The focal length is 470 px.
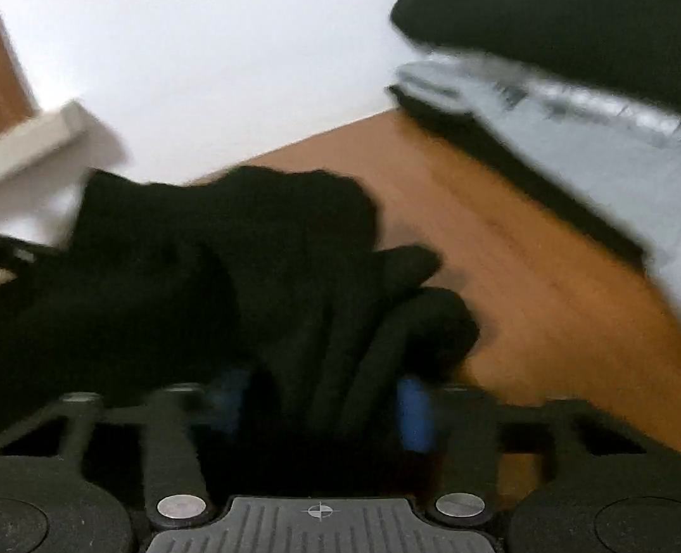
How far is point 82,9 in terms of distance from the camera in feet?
0.95

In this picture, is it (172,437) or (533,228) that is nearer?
(172,437)

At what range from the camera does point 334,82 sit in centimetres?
37.4

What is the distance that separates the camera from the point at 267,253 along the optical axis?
168mm

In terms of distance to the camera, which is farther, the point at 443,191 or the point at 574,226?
the point at 443,191

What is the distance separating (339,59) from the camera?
0.36 meters

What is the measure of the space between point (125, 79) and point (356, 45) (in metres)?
0.19

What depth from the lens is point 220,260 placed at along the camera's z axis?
167 millimetres

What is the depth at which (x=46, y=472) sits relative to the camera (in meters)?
0.06

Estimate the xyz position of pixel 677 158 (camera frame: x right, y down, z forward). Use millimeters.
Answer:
(136, -45, 150)

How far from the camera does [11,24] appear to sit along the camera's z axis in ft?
0.90

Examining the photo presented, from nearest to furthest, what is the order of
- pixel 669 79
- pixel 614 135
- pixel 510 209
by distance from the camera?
pixel 669 79
pixel 614 135
pixel 510 209

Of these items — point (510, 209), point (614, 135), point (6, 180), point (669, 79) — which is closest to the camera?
point (669, 79)

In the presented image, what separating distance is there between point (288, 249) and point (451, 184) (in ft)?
0.43

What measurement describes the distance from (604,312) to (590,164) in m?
0.07

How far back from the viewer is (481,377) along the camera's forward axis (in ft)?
0.51

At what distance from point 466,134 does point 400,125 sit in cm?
8.6

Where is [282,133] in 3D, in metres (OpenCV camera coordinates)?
(-0.048, -0.120, 0.386)

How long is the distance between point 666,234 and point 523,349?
66mm

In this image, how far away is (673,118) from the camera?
0.15 meters

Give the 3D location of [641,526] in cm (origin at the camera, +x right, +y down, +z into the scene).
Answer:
(4.0, 3.4, 4.7)

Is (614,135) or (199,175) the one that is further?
(199,175)

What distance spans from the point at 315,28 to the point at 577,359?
1.055 ft
